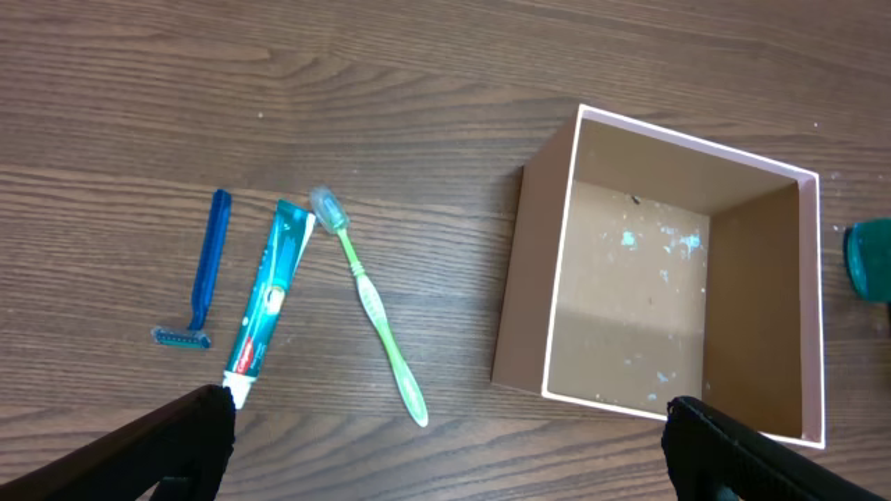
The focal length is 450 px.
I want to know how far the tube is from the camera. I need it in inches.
12.8

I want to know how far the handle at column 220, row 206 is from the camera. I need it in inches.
12.7

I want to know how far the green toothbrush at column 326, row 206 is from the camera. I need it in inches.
12.8

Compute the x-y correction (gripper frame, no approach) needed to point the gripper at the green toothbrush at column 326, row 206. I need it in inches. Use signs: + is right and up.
-3.4, -1.6

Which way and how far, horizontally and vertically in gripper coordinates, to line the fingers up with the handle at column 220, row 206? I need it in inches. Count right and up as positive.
-6.4, -1.6

